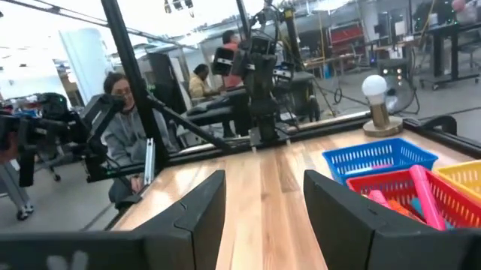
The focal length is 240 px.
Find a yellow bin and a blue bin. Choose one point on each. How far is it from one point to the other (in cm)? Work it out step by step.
Yellow bin: at (461, 175), depth ≈ 33.9 cm
Blue bin: at (393, 152), depth ≈ 47.5 cm
Gap in the image plane ≈ 2.5 cm
Depth gap = 47.5 - 33.9 = 13.6 cm
Straight-line distance = sqrt(gap in the image plane^2 + depth gap^2) = sqrt(2.5^2 + 13.6^2) = 13.8 cm
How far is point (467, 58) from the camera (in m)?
4.121
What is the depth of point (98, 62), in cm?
386.8
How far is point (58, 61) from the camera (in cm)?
380.7
